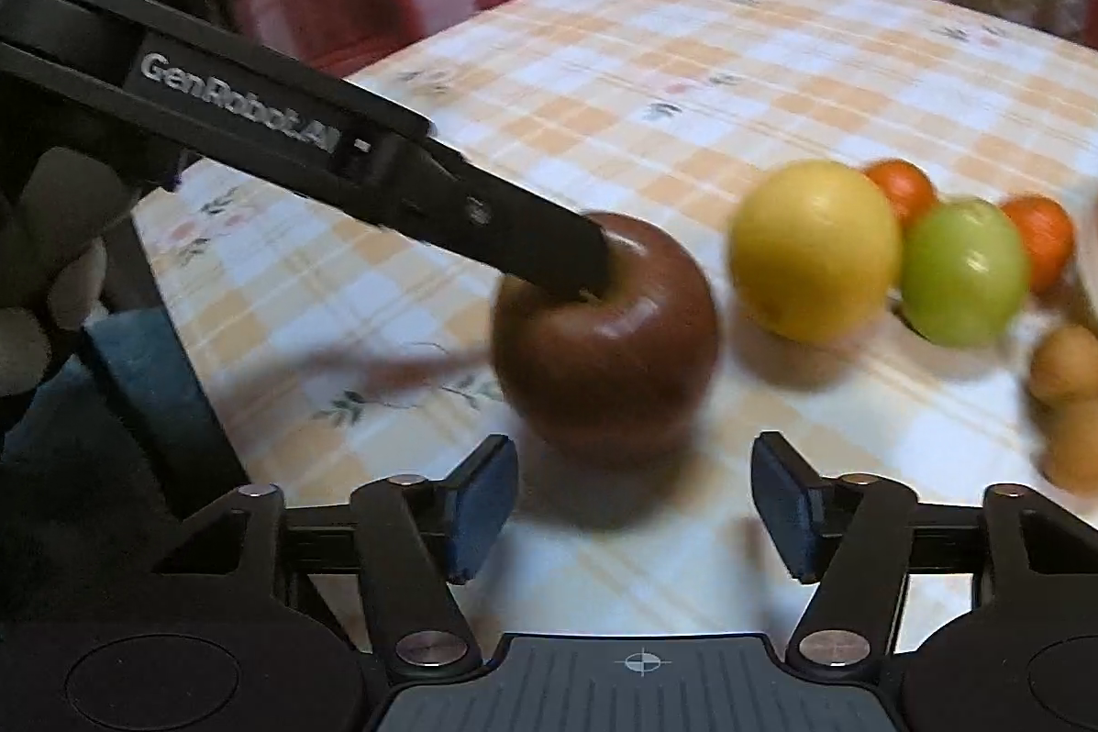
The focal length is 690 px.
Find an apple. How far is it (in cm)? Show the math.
Pixel: (606, 334)
Endpoints: (520, 414), (707, 280)
Span in the image = sqrt((707 - 520)^2 + (414 - 280)^2) = 230 px
Real span: about 5.6 cm
Depth = focal length * real span / span in the image = 690 * 5.6 / 230 = 16.8 cm
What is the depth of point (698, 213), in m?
0.283
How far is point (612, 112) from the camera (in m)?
0.359
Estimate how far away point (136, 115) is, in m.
0.079
